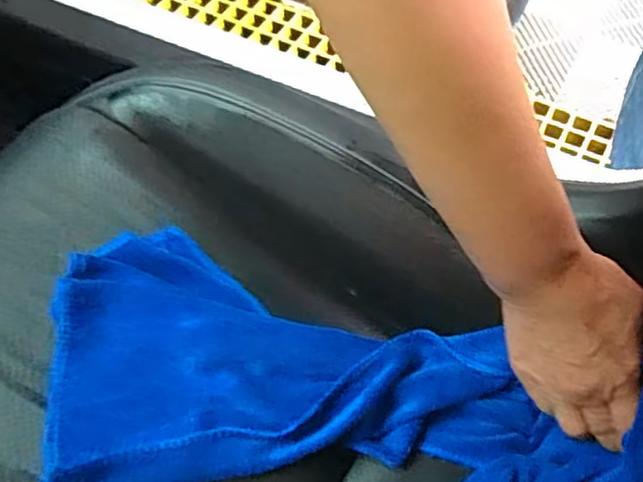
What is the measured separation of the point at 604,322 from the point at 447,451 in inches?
5.32

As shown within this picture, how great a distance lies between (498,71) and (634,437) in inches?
8.56

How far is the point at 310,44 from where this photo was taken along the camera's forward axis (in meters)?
1.26

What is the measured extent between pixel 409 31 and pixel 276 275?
231 mm

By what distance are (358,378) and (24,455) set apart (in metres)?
0.19

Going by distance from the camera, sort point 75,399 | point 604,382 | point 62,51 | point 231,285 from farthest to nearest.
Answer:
1. point 62,51
2. point 231,285
3. point 75,399
4. point 604,382

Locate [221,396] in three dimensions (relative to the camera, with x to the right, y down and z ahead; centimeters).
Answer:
(-5.9, 9.5, 38.6)

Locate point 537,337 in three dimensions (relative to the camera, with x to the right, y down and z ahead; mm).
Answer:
(126, 56, 346)

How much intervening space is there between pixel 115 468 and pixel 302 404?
0.350 ft

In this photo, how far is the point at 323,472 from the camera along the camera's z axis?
38.2 centimetres

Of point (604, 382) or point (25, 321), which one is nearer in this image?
point (604, 382)

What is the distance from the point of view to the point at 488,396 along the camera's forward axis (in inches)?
15.52

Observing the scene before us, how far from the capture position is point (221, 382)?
0.39 metres

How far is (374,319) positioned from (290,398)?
0.10 m

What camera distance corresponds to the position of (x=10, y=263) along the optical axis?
407mm

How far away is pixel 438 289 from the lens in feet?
1.52

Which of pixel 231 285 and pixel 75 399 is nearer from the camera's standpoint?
pixel 75 399

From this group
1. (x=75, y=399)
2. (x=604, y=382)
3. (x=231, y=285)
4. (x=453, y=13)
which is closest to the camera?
(x=453, y=13)

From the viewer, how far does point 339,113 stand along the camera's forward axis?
45.9 cm

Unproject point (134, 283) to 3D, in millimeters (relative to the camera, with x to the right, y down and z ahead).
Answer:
(-108, 28, 401)

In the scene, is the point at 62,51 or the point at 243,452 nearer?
the point at 243,452

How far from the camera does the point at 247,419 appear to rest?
38.2 cm

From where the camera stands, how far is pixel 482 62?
0.927 feet
